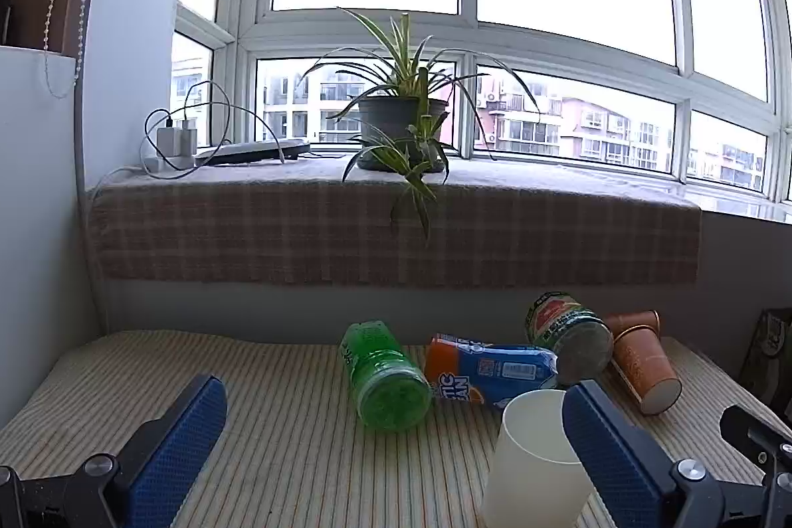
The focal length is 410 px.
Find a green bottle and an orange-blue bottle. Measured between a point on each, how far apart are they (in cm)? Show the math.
Green bottle: pixel (386, 376), depth ≈ 32.0 cm
Orange-blue bottle: pixel (490, 373), depth ≈ 35.0 cm
Difference across the image ≈ 9.2 cm
Depth difference = 35.0 − 32.0 = 3.0 cm
Straight-line distance = √(difference across the image² + depth difference²) = √(9.2² + 3.0²) = 9.7 cm
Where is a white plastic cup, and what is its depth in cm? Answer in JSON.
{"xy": [532, 473], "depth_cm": 19.7}
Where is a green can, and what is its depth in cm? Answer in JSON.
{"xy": [571, 327], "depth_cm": 38.3}
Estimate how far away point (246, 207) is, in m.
0.474
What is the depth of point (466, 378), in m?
0.355
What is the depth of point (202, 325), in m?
0.518
